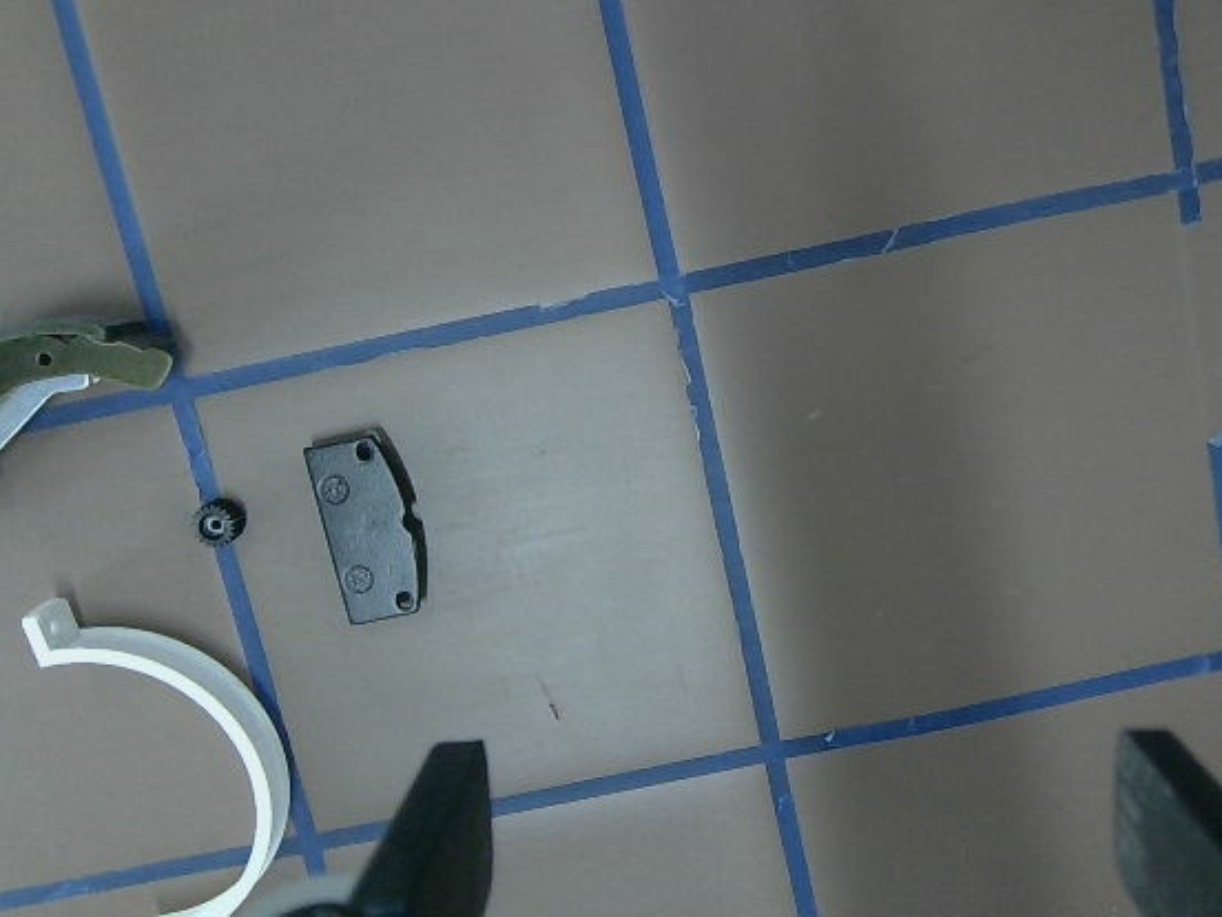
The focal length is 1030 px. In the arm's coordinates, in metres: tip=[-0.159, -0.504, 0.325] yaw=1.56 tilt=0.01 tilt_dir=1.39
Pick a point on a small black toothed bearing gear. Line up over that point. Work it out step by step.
Small black toothed bearing gear: at (218, 519)
Spot straight below the gripper: (736, 429)
Error right in the image ≈ -0.246 m
Error up in the image ≈ -0.037 m
Image right, in the arm's axes = (cos(yaw), sin(yaw)) = (cos(1.56), sin(1.56)) = (0.011, 1.000)
Image up, in the arm's axes = (-sin(yaw), cos(yaw)) = (-1.000, 0.011)
Move = error right * image right + error up * image up = -0.246 * (0.011, 1.000) + (-0.037) * (-1.000, 0.011) = (0.034, -0.246) m
Target = tip + move = (-0.159, -0.504) + (0.034, -0.246) = (-0.125, -0.750) m
Distance to move = sqrt(0.034^2 + (-0.246)^2) = 0.248 m
Lined up before moving (within 0.02 m)? 0.248 >= 0.02, so no
